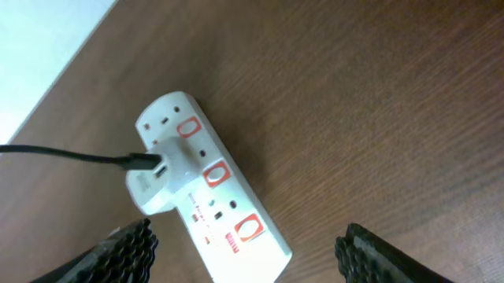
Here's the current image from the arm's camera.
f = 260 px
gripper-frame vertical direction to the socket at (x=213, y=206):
down
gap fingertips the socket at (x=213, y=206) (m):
0.137
